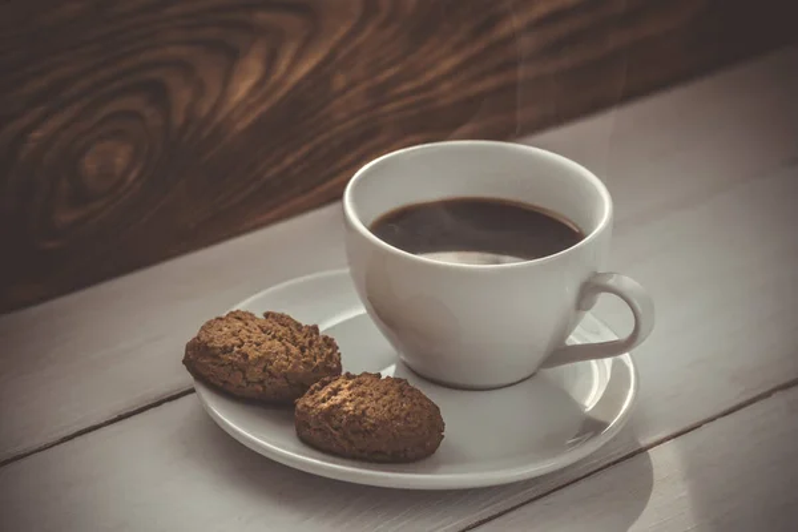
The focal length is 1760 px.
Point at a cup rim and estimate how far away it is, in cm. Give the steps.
Location: (476, 142)
Edges: (343, 201), (612, 204)
Size in the image = √((612 - 343)² + (204 - 201)²) = 269 px
Physical size ≈ 9.0 cm
Depth = focal length · physical size / size in the image = 1760 · 9.0 / 269 = 58.9 cm
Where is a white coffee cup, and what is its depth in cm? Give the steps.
Location: (487, 295)
Edges: (343, 208), (652, 327)
Size in the image = √((652 - 343)² + (327 - 208)²) = 331 px
Physical size ≈ 10.9 cm
Depth = focal length · physical size / size in the image = 1760 · 10.9 / 331 = 58.0 cm
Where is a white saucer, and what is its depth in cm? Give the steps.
Location: (470, 418)
Edges: (198, 382), (617, 426)
Size in the image = √((617 - 198)² + (426 - 382)²) = 421 px
Physical size ≈ 13.7 cm
Depth = focal length · physical size / size in the image = 1760 · 13.7 / 421 = 57.3 cm
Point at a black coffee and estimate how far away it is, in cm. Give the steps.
Location: (476, 230)
Edges: (370, 228), (583, 236)
Size in the image = √((583 - 370)² + (236 - 228)²) = 213 px
Physical size ≈ 7.4 cm
Depth = focal length · physical size / size in the image = 1760 · 7.4 / 213 = 61.1 cm
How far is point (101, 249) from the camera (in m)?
0.692
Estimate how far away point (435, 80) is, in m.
0.757
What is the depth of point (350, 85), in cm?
73.2
